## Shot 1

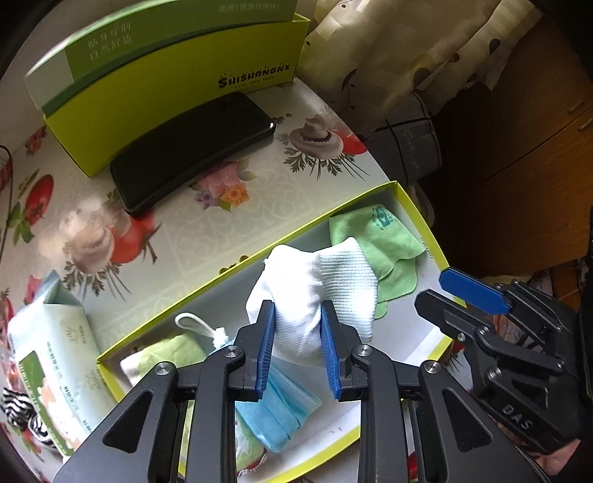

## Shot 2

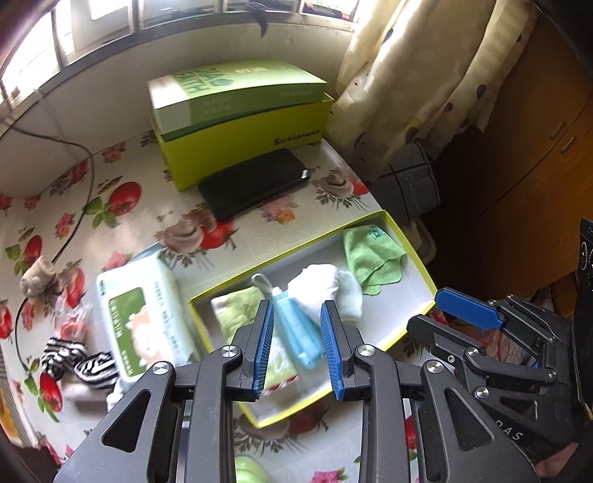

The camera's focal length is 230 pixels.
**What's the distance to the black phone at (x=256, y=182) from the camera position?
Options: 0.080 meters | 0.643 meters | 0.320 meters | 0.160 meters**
0.320 meters

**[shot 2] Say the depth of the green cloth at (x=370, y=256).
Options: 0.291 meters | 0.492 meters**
0.291 meters

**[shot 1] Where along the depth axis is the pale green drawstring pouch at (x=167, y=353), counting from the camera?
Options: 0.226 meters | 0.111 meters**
0.111 meters

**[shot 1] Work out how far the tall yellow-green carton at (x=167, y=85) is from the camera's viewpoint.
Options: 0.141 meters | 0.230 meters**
0.141 meters

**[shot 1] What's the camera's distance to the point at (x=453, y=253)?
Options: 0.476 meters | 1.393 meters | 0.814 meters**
0.814 meters

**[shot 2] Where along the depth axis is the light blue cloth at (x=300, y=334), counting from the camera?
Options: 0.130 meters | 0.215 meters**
0.215 meters

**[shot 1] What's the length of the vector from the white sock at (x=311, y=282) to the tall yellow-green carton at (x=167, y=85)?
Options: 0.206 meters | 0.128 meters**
0.206 meters

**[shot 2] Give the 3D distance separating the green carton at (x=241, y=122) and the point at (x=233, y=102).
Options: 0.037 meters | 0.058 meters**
0.037 meters

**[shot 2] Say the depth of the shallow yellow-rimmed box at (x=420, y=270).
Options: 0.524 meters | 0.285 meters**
0.285 meters

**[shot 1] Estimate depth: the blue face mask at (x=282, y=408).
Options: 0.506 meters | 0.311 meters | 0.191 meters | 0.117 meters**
0.117 meters

